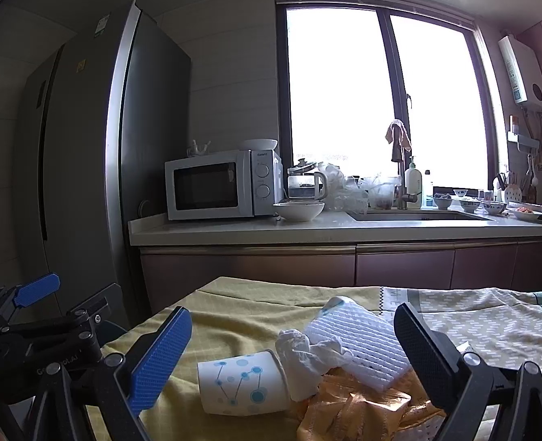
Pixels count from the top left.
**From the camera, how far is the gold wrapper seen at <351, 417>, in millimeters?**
138 mm.

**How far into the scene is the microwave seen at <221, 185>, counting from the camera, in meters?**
0.924 m.

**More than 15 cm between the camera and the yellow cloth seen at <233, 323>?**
Yes.

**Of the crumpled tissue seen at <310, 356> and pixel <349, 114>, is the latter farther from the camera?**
Yes.

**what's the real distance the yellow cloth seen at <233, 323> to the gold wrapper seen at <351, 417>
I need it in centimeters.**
24.7 cm.

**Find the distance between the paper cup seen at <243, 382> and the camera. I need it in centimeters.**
18.3 cm.

